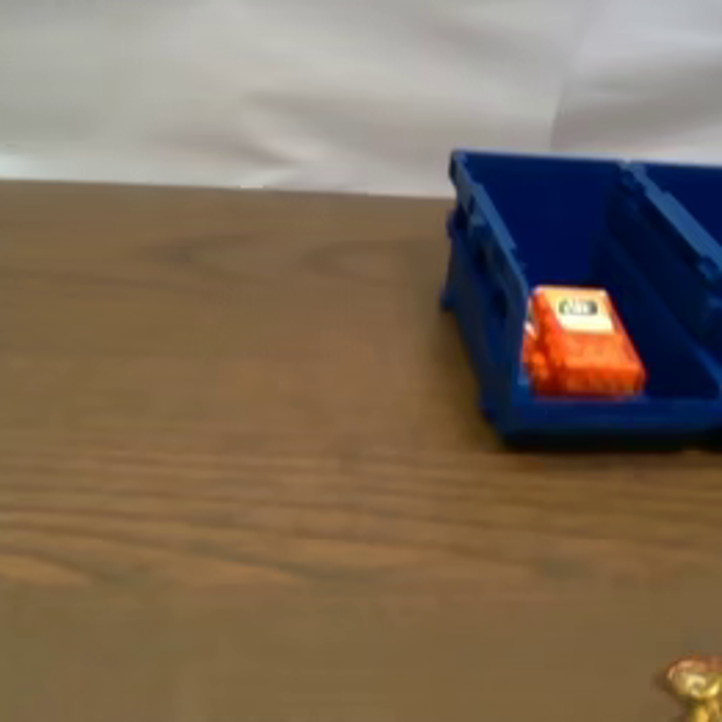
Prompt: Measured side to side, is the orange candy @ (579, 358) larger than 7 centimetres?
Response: No

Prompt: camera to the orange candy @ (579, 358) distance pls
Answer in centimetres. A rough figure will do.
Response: That's 38 centimetres.

